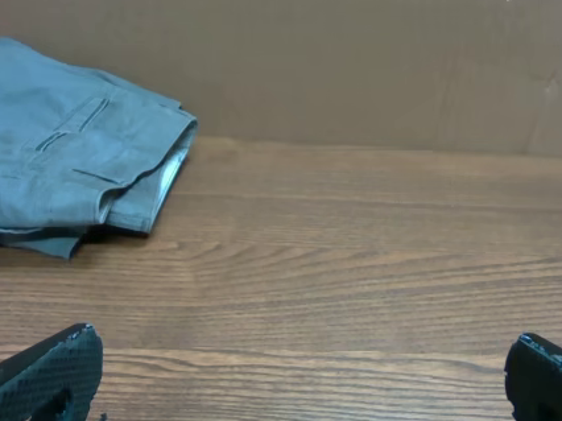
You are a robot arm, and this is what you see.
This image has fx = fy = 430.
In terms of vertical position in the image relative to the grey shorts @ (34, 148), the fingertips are further down.
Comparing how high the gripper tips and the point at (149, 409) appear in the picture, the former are higher.
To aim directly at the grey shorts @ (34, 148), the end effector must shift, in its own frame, down.
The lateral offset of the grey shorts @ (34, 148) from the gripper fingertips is 26 centimeters left.
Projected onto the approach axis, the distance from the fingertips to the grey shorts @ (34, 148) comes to 31 centimeters.
